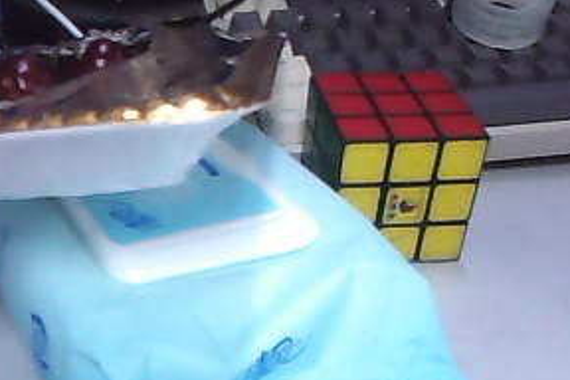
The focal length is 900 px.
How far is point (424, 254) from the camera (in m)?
0.353
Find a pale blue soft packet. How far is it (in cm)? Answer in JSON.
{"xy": [171, 367], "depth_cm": 23.8}
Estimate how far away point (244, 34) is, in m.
0.435
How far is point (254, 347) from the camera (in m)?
0.246
